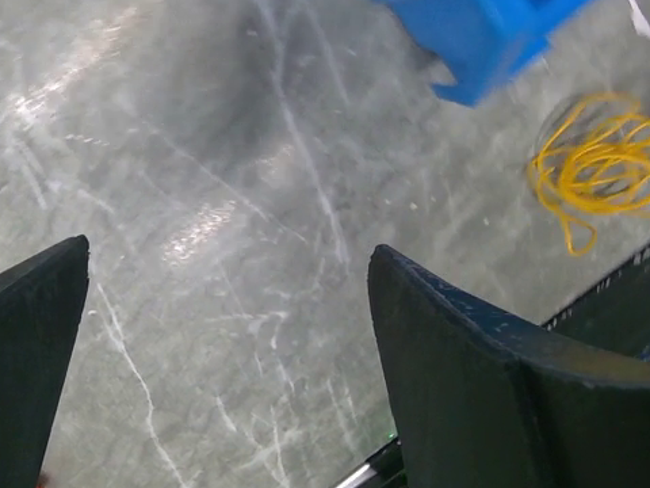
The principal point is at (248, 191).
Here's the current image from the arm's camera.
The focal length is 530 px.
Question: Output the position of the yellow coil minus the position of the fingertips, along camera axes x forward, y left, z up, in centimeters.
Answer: (14.2, -20.8, 3.0)

